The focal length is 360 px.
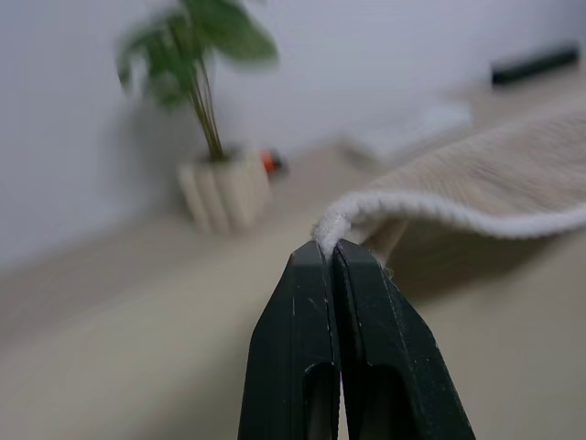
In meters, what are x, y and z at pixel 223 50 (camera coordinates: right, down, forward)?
(-0.066, -0.163, 0.343)

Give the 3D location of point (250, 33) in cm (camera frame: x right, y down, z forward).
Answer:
(-4.2, -18.6, 35.6)

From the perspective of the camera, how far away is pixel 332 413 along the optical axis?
63 mm

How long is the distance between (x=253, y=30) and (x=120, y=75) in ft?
0.452

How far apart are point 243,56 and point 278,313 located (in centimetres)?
33.7

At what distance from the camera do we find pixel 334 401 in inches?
2.47

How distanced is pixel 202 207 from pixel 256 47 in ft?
0.628

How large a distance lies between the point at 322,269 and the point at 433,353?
0.027 meters

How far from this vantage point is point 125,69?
35.0 centimetres

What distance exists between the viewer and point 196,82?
1.181 ft

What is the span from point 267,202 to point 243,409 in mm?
424

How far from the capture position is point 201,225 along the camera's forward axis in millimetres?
457

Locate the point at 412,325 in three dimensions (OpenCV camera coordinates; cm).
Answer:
(2.2, 1.9, 6.5)

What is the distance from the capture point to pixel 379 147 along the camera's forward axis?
493mm

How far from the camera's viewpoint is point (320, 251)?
8.9cm

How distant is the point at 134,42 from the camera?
340 mm

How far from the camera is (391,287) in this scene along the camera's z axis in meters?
0.073
